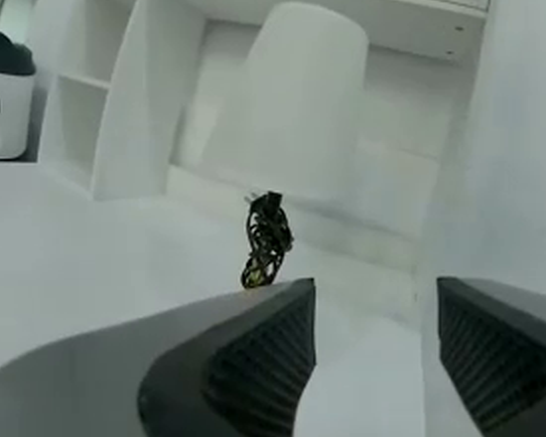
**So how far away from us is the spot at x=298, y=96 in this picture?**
About 9 in.

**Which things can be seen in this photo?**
Bundled cable, gripper fingers, open shelves, tapered cylinder, flat surface, bin-like container

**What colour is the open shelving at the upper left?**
White

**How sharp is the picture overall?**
The picture is rather soft and low in detail, with slightly blurry edges.

